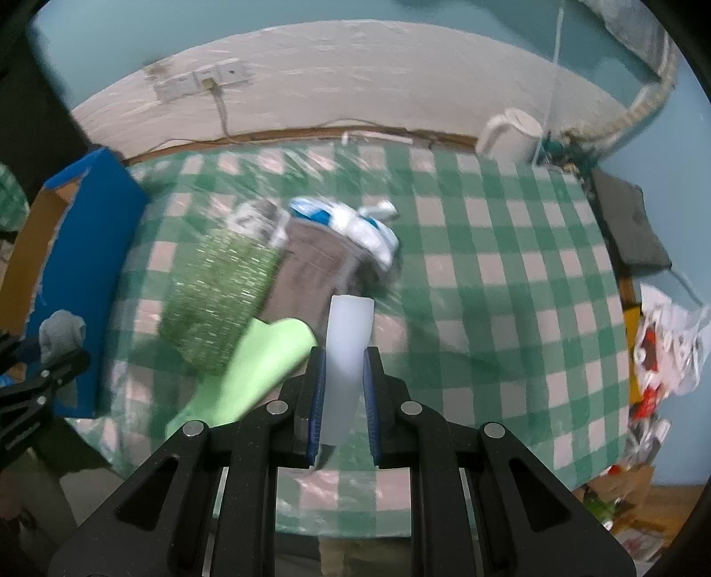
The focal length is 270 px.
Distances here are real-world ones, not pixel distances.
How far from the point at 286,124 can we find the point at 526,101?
2.620 ft

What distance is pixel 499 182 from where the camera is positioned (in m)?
0.284

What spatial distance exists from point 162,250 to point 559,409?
457mm

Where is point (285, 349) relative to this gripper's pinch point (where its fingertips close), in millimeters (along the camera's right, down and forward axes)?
(-43, 8, 61)

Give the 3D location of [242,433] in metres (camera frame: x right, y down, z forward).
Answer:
(-0.027, 0.039, 0.062)

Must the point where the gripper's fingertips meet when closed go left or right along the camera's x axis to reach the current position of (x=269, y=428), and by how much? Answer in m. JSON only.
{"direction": "left", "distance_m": 0.021}

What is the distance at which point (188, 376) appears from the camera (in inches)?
8.58

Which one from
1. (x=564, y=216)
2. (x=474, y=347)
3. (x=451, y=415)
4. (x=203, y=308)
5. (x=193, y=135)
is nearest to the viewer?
(x=203, y=308)

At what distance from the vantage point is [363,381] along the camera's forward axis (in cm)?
11.8

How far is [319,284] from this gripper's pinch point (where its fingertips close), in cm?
8.6

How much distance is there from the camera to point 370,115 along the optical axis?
743 mm

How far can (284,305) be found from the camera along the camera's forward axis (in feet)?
0.649

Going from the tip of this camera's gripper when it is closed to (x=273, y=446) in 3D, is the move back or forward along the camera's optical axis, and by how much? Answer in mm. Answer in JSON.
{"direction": "back", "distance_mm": 66}

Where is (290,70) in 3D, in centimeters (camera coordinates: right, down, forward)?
(-15.0, -62.1, 59.0)

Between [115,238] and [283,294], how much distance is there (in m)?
0.252

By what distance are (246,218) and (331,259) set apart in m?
0.088

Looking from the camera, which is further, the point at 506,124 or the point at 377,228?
the point at 506,124

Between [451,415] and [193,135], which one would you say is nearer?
[451,415]

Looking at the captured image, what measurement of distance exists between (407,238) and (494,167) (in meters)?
0.161

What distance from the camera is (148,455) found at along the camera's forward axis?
179 mm

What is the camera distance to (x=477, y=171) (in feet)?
0.935

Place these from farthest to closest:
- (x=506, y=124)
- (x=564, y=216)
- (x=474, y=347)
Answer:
(x=506, y=124) → (x=564, y=216) → (x=474, y=347)

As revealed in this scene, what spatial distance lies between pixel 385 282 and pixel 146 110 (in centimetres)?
105.0

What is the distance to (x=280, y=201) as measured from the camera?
0.937ft

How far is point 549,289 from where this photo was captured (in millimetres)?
246

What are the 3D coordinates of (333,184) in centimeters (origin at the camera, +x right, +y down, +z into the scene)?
(-1.0, -11.4, 28.9)

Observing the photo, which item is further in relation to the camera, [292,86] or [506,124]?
[292,86]
